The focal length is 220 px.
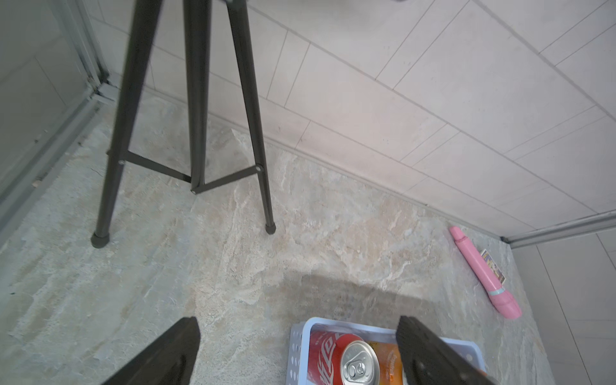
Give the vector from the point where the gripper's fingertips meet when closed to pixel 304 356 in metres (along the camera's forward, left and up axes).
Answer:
(0.159, -0.006, -0.120)

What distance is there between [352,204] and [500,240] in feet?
1.94

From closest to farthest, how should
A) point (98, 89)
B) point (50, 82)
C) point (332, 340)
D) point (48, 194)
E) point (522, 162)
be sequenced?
1. point (332, 340)
2. point (48, 194)
3. point (50, 82)
4. point (98, 89)
5. point (522, 162)

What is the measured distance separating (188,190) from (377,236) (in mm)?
388

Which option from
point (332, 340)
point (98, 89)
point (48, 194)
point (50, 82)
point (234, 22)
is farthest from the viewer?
point (98, 89)

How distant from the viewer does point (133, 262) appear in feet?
0.96

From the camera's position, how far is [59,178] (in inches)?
11.66

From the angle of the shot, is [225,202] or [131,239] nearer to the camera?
[131,239]

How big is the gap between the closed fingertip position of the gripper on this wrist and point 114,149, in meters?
0.21

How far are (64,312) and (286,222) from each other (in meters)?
0.30

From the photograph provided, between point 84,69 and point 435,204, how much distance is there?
83.3 centimetres

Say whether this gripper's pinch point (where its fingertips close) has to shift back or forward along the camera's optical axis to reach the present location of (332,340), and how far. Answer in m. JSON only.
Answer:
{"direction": "forward", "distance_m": 0.169}

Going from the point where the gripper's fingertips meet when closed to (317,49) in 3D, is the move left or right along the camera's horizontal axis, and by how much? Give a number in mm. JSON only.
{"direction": "right", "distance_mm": 29}

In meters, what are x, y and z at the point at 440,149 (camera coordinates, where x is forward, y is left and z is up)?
(0.462, -0.306, 0.105)

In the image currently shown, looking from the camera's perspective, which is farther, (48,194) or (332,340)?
(48,194)

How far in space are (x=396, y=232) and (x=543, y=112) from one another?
31.7cm

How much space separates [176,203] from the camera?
34.2 cm

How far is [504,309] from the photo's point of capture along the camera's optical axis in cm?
51.3

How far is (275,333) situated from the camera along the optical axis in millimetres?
325

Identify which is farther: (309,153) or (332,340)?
(309,153)

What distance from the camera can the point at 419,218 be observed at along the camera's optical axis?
1.837 feet

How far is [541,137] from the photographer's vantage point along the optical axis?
409 millimetres

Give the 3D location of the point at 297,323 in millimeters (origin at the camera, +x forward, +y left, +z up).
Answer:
(343, 2, -181)

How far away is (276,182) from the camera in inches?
16.97

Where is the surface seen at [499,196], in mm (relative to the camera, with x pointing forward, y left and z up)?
(554, -516, 15)

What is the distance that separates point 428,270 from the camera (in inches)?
19.65

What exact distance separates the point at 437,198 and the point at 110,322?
712 mm
